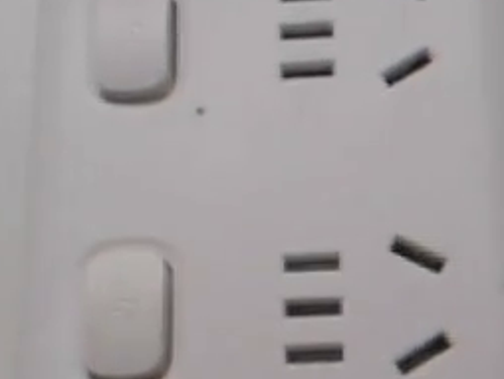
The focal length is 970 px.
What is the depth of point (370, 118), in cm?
12.9
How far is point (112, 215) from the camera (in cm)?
12.7
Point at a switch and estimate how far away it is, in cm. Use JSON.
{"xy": [135, 8], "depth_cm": 13.5}
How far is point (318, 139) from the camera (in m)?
0.128
